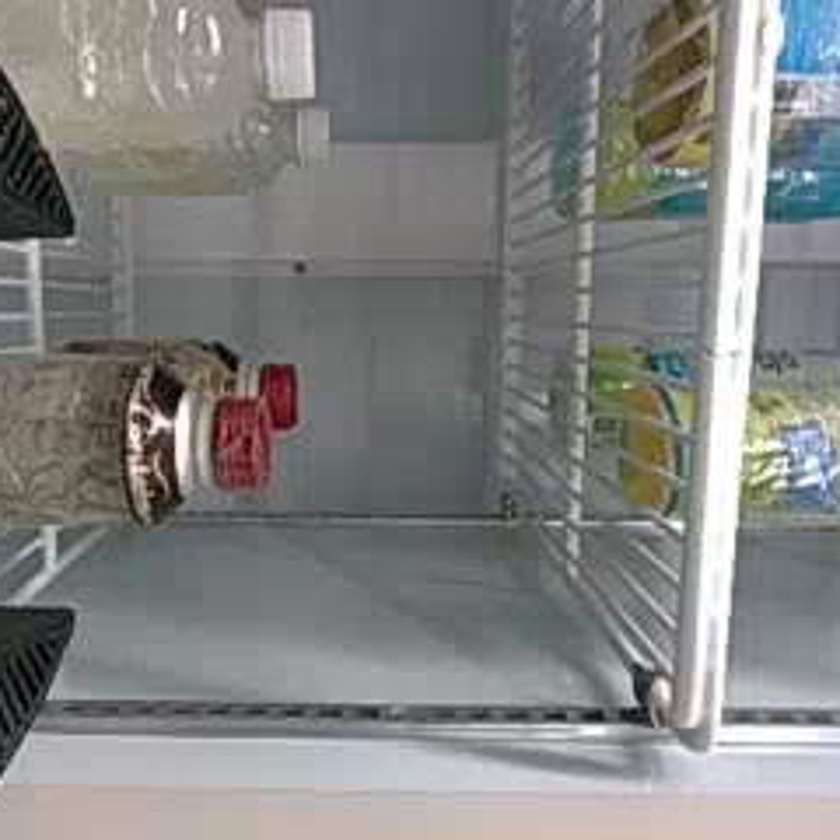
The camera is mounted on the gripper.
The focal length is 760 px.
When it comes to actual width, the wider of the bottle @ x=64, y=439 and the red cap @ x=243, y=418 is the bottle.
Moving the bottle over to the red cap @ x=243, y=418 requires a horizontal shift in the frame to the right.
